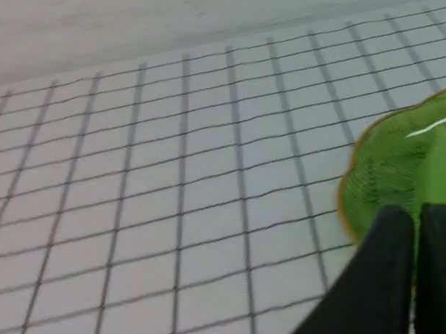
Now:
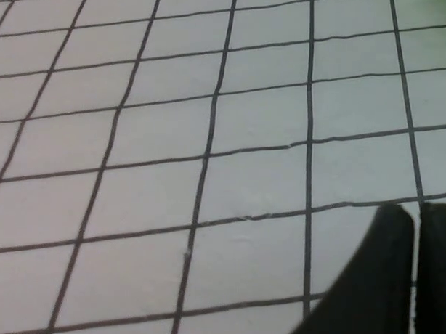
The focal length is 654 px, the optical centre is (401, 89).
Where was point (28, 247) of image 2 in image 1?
out of view
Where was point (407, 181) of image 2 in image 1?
out of view
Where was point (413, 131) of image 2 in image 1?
out of view
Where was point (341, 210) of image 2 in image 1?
out of view
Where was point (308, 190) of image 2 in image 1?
out of view
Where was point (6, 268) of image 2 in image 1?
out of view
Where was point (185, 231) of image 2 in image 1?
out of view
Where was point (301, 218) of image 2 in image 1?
out of view
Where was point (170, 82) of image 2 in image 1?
out of view
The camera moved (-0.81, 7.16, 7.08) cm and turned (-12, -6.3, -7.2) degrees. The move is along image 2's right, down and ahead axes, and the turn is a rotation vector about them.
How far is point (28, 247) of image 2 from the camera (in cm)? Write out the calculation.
Match in image 1: out of view, so can't triangulate
Depth ≈ 27.0 cm
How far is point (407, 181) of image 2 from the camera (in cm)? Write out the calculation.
Match in image 1: out of view, so can't triangulate
Depth ≈ 28.1 cm
